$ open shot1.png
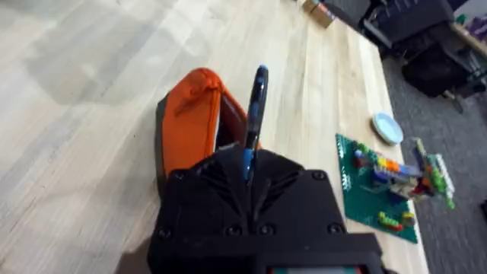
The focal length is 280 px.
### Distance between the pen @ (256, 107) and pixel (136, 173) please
169 mm.

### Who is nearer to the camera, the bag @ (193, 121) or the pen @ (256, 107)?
The pen.

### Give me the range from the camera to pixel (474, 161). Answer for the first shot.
3210 mm.

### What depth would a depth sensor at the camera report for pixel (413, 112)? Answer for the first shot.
3062 mm.

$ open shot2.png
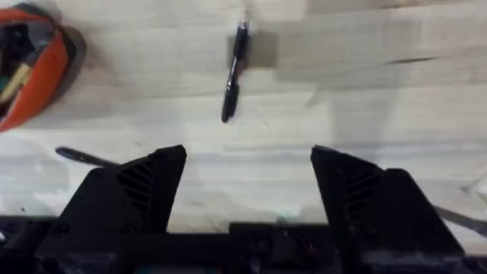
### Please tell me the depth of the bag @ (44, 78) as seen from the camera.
321 mm.

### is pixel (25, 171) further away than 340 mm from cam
Yes.

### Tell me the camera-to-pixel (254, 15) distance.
313 mm.

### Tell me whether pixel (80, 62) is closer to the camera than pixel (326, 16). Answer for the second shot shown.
No.

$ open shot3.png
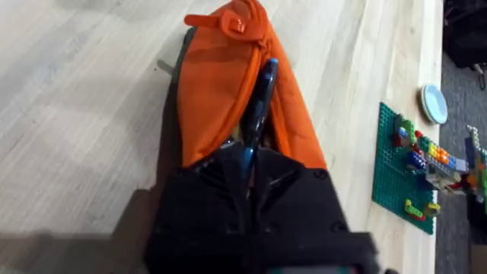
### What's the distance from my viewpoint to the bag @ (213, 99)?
206 mm.

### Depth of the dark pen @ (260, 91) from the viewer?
206 mm.

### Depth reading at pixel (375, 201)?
378 mm.

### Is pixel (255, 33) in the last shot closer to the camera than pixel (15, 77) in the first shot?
Yes.

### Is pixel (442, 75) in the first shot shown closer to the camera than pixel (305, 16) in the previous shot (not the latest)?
No.

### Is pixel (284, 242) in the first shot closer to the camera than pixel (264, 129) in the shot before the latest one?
Yes.

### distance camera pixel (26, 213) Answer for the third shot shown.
173 mm.

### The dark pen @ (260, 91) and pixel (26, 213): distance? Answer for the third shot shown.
171 mm.

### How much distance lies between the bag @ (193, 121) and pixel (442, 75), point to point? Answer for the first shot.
4011 mm.

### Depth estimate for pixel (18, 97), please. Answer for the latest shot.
183 mm.

